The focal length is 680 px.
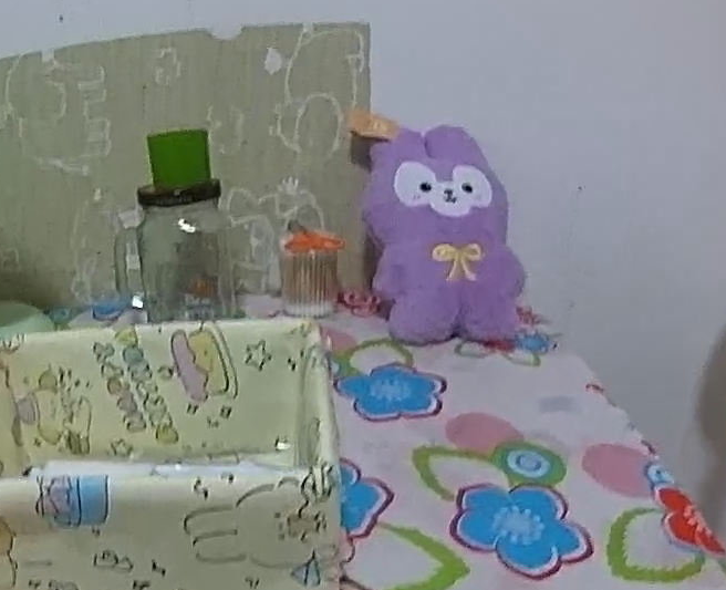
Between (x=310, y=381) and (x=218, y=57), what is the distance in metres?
0.449

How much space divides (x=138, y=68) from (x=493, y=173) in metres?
0.357

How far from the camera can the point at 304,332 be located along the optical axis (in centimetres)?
36.3

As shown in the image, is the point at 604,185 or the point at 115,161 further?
the point at 604,185

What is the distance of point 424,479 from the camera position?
395 millimetres

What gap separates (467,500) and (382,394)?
13.8 centimetres

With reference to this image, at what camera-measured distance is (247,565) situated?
9.32 inches

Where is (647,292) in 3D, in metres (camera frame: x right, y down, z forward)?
(0.342, -0.018, 0.770)

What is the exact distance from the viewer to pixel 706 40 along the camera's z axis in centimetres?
68.6

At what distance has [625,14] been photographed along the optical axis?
2.199 ft

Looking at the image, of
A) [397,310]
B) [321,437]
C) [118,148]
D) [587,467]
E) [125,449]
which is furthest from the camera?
[118,148]

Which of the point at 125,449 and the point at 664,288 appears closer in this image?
the point at 125,449

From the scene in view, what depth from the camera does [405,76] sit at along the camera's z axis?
67.2cm

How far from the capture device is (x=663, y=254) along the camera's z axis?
0.758m

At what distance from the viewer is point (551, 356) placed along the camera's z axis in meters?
0.577

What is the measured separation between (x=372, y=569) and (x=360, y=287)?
43.6 centimetres

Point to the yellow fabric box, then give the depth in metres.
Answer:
[113,515], 0.221 metres

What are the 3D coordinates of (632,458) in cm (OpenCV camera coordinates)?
(18.4, 9.9, 42.5)
